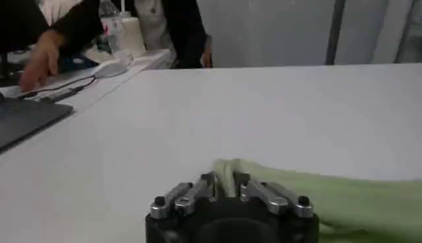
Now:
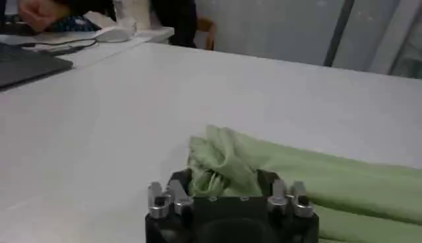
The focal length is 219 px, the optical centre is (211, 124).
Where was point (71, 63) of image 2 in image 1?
[71, 107]
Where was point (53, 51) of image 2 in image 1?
[54, 97]
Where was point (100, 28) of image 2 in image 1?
[98, 63]
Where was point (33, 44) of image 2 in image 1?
[35, 93]
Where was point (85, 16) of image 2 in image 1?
[82, 54]
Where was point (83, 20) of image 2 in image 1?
[81, 58]
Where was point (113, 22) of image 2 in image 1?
[109, 55]
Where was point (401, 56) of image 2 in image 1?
[407, 35]
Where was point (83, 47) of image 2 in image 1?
[82, 87]
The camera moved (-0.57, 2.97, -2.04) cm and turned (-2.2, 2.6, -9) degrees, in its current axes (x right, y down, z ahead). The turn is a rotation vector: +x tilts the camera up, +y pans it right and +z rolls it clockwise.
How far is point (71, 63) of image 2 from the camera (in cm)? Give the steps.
Match in image 1: (71, 107)
Lens distortion: small
Without the rotation = (71, 107) rotated by (2.2, -2.6, 9) degrees = (61, 75)
Disparity in y = 75 − 63 = 12 px
Pixels from centre = 75 − 124 = -49 px
Depth = (focal length × move down − pixels from centre × move ahead) / disparity = (219 × 2.97 − (-49) × (-2.04)) / 12 = (650.43 − 99.96) / 12 = 550.47 / 12 = 45.9 cm
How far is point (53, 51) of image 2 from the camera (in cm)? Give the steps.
Match in image 1: (54, 97)
Lens distortion: small
Without the rotation = (54, 97) rotated by (2.2, -2.6, 9) degrees = (44, 61)
Disparity in y = 61 − 51 = 10 px
Pixels from centre = 61 − 124 = -63 px
Depth = (focal length × move down − pixels from centre × move ahead) / disparity = (219 × 2.97 − (-63) × (-2.04)) / 10 = (650.43 − 128.52) / 10 = 521.91 / 10 = 52.2 cm
